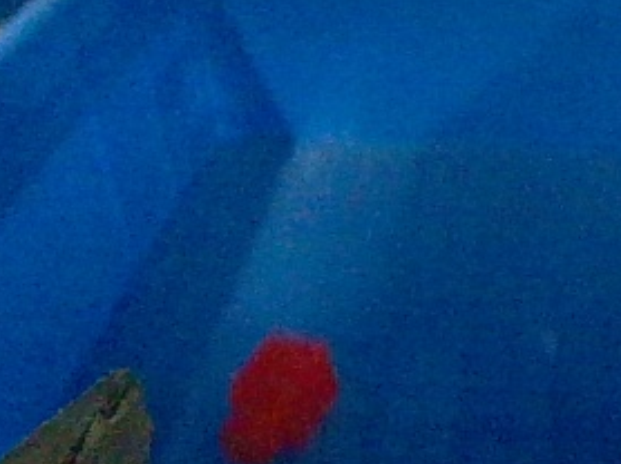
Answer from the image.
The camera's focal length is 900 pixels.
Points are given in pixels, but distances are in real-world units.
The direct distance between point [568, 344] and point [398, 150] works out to 19.4 cm.
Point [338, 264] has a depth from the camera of 52.0 cm.
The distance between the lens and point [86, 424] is 9.2 cm.
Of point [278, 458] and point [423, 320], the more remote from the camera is point [423, 320].
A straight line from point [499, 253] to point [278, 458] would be 18.1 cm long.
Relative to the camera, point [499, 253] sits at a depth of 51.3 cm.
